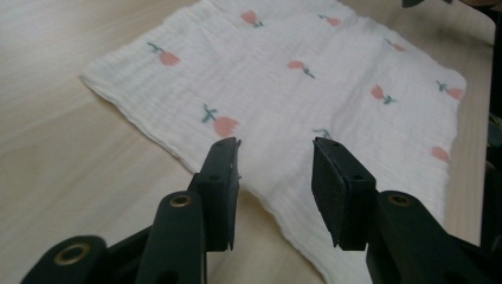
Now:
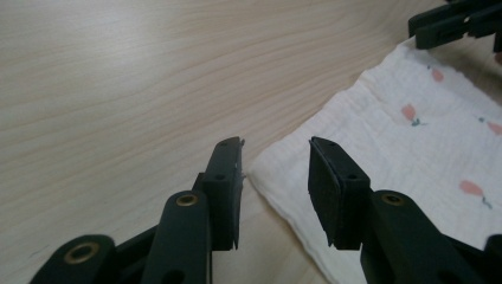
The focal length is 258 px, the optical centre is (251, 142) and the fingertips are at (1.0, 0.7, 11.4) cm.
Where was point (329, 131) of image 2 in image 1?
[165, 38]
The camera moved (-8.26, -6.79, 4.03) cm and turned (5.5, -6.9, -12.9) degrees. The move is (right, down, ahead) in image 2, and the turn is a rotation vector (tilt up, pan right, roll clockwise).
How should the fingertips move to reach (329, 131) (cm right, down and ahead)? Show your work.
Match in image 1: (165, 38)
Lens distortion: small
With the camera's turn undone = (165, 38) rotated by (-5.5, 6.9, 12.9) degrees = (221, 56)
Parallax in x = 221 - 329 = -108 px
Pixels from centre = 221 - 251 = -30 px
Depth = (focal length * move right - pixels from centre * move ahead) / parallax = (258 * (-8.26) - (-30) * 4.03) / (-108) = (-2131.08 - (-120.9)) / (-108) = -2010.18 / (-108) = 18.6 cm
Right of the camera = (x - centre x) * depth / focal length = (329 - 251) * 18.6 / 258 = 5.6 cm
Down from the camera = (y - centre y) * depth / focal length = (131 - 142) * 18.6 / 258 = -0.8 cm
From the fingertips = (right, down, depth) - fingertips = (5.6, -0.8, 18.6) - (1.0, 0.7, 11.4) = (4.6, -1.5, 7.2) cm
Would closing now pinch that exact spot? no
